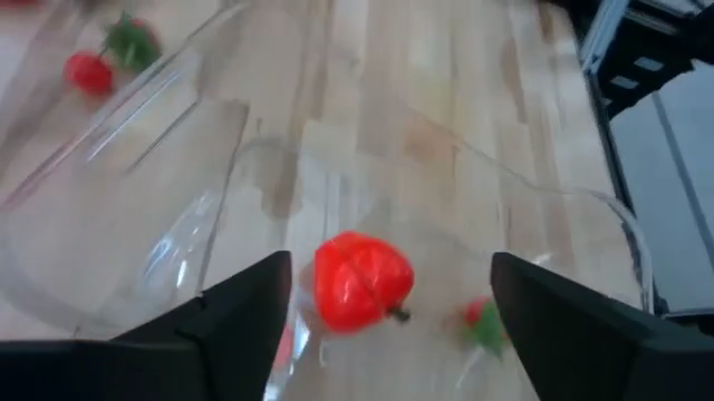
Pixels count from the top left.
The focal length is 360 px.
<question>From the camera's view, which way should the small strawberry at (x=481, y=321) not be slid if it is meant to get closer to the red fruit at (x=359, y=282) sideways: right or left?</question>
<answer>Right</answer>
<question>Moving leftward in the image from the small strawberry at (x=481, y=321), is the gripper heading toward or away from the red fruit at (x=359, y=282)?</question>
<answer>Toward</answer>
